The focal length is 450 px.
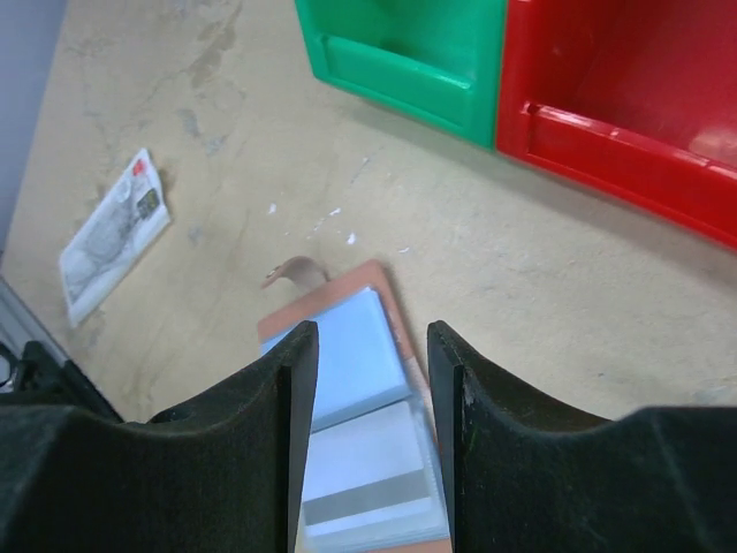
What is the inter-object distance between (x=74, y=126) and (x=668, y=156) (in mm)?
539

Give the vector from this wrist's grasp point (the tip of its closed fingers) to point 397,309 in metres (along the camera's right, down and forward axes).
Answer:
(0.013, -0.001, 0.103)

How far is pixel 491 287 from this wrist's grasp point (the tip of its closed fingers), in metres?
0.098

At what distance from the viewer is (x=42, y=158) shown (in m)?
0.508

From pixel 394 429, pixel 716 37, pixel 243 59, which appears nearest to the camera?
pixel 716 37

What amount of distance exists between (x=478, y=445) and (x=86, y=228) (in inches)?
18.70

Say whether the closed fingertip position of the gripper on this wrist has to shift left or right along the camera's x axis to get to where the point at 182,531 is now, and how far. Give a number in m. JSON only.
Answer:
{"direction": "left", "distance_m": 0.022}

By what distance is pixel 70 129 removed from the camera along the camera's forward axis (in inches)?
18.68

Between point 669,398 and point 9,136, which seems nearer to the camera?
point 669,398

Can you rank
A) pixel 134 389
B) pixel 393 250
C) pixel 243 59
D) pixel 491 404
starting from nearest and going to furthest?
pixel 491 404 → pixel 393 250 → pixel 243 59 → pixel 134 389

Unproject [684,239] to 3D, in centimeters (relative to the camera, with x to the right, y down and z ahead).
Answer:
(12.7, -1.8, 18.4)

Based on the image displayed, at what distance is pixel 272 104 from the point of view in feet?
1.037

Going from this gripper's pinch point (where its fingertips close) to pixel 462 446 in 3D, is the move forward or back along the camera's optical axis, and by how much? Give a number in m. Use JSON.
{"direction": "back", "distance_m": 0.061}

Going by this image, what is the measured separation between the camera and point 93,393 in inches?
16.39

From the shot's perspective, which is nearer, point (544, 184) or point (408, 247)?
point (544, 184)

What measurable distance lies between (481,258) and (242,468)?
7.30 inches

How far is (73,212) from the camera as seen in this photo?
0.461 metres

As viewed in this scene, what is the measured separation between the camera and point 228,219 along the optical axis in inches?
13.10

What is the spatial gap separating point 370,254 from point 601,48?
152mm

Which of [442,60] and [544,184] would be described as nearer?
[544,184]

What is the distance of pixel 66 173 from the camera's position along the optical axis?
0.474m

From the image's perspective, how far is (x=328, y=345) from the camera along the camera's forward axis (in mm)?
261

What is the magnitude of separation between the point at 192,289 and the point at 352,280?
15.3cm

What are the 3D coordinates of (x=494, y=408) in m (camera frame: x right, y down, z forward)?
(0.020, 0.022, 0.077)

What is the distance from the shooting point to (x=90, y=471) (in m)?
0.036

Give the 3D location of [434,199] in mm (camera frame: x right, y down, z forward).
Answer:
(32, -45, 246)

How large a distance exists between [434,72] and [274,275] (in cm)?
13.6
